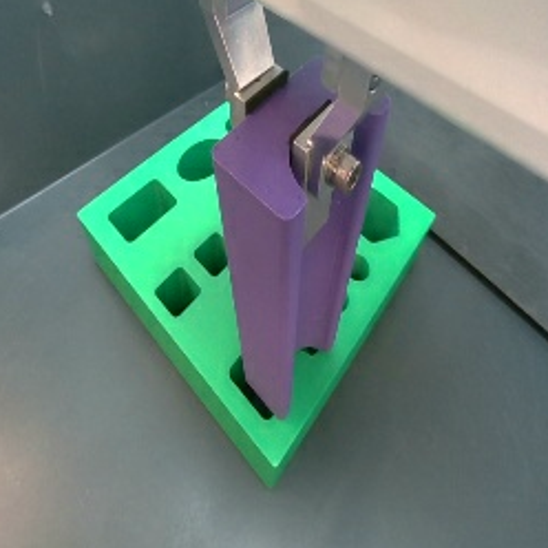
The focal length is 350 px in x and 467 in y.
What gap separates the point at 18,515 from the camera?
23.1 centimetres

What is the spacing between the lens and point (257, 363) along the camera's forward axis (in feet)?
0.64

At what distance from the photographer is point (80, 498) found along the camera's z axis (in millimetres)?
239

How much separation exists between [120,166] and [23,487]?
25.9cm

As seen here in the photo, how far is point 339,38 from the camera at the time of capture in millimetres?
80

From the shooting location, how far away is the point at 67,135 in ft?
1.21

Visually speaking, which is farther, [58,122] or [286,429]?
[58,122]

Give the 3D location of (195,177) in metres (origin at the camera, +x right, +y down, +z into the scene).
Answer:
(-0.084, -0.077, 0.365)

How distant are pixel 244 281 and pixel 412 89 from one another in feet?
0.30

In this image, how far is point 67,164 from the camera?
378 mm

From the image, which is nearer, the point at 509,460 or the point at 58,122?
the point at 509,460

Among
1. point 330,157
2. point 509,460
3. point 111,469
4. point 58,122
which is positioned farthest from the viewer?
point 58,122

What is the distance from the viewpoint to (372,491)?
0.26 metres

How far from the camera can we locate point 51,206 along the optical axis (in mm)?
359

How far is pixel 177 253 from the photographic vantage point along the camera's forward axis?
281mm

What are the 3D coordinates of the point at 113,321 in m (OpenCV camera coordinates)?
(-0.143, 0.032, 0.304)

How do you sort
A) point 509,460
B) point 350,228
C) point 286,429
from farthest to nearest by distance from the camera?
point 509,460
point 286,429
point 350,228

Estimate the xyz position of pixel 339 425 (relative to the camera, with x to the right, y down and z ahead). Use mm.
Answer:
(52, 92, 279)

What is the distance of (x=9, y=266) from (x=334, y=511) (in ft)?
1.09

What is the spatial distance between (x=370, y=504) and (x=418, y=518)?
0.04 meters

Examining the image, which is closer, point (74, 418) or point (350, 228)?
point (350, 228)

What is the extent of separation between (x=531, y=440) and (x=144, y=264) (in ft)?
1.09

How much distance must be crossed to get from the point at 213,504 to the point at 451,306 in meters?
0.26
